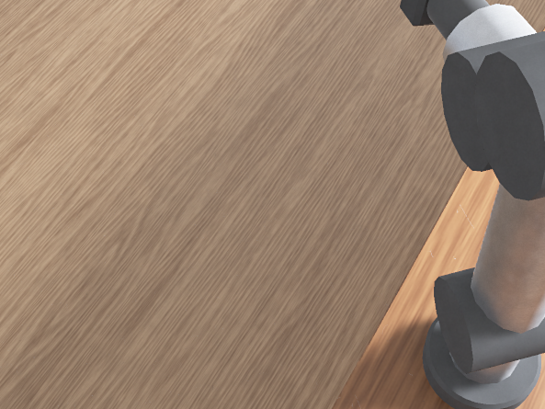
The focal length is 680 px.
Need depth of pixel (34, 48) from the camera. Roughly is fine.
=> about 2.1 m
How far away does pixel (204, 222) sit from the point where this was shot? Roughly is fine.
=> about 1.7 m
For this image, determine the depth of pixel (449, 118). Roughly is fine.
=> about 0.5 m
